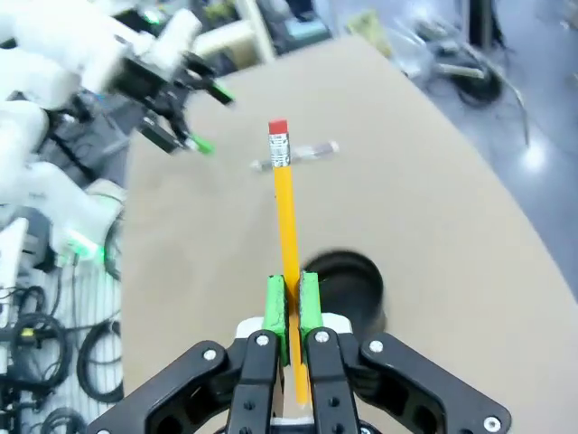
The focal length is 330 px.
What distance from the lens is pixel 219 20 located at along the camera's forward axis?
10.169ft

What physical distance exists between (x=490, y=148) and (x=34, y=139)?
5.866 ft

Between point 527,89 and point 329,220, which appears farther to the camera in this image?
point 527,89

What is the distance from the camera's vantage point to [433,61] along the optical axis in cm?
173.4

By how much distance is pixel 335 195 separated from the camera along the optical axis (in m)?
0.45

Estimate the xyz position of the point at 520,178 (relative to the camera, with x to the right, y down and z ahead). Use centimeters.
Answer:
(108.9, -21.6, 126.7)

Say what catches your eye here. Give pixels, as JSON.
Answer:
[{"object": "yellow-orange pencil", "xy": [284, 217]}]

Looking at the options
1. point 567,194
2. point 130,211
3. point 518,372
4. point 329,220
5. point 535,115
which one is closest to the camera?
point 518,372

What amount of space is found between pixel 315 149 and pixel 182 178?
0.24 meters

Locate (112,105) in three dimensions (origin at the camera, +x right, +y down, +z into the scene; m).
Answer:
(-1.671, -1.121, 2.634)

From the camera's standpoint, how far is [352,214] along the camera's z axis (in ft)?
1.41

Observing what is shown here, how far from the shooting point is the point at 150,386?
0.08m

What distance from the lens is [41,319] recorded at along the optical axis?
0.61 m

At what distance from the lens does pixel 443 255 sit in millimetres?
364

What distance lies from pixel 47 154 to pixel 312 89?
3333 mm

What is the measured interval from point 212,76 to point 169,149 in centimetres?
13.7

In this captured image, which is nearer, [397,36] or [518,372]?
[518,372]

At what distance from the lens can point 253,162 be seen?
1.746 ft
